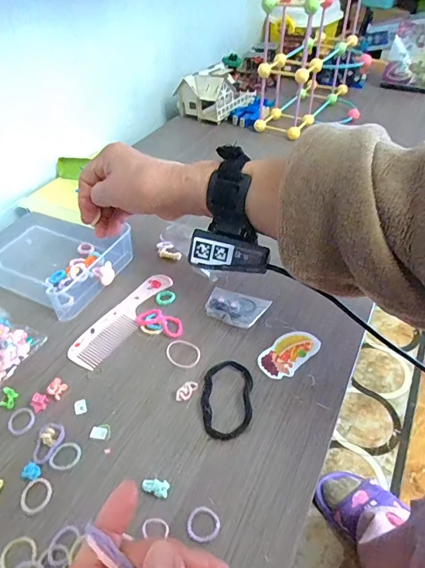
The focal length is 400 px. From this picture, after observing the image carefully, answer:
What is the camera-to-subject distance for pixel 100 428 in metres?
0.324

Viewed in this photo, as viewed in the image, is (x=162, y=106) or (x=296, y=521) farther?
(x=162, y=106)

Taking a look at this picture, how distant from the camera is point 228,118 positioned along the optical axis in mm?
798

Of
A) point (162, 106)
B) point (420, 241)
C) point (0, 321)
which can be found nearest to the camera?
point (420, 241)

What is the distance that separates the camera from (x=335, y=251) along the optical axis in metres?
0.286

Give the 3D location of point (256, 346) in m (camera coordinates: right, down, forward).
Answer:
(0.042, 0.060, 0.389)

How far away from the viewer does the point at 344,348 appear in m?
0.388

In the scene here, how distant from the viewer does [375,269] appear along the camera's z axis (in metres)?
0.270

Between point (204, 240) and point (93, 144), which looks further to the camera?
point (93, 144)

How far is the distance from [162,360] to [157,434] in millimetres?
70

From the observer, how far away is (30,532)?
0.889ft

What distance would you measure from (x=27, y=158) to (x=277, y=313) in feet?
1.450

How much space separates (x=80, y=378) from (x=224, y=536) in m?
0.175

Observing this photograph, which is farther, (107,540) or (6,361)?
(6,361)

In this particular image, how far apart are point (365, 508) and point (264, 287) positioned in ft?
1.448

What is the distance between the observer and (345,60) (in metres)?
0.836

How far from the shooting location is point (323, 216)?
0.274 metres

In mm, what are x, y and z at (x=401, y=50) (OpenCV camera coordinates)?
(424, -523, 903)

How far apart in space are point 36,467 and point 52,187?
460 mm

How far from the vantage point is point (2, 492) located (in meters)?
0.289

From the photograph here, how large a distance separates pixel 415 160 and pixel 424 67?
2.732 feet

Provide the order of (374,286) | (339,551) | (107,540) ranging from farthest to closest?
1. (339,551)
2. (374,286)
3. (107,540)

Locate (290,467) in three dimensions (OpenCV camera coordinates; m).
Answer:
(0.059, 0.139, 0.307)
